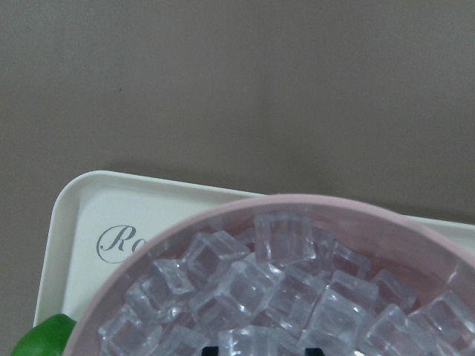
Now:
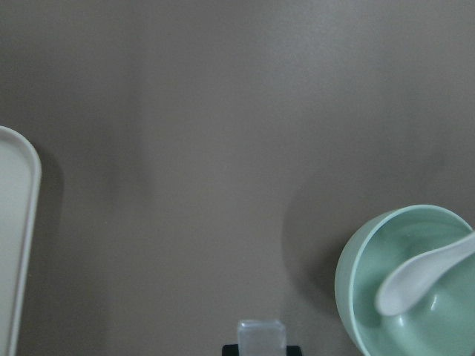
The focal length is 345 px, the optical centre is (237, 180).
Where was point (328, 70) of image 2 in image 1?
out of view
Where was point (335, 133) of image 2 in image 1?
out of view
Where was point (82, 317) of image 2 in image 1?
out of view
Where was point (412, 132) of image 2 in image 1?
out of view
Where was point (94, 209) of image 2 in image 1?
out of view
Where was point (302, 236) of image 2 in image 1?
out of view
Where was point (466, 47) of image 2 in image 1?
out of view
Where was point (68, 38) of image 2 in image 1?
out of view
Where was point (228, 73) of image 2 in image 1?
out of view
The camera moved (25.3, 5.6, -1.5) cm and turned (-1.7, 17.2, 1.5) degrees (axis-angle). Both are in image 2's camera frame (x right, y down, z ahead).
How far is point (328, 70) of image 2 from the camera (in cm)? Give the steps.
Same point in image 1: out of view, so can't triangulate
Depth by eye ≈ 31.5 cm
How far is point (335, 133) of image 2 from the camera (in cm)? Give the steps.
Same point in image 1: out of view, so can't triangulate
Depth by eye ≈ 31.5 cm
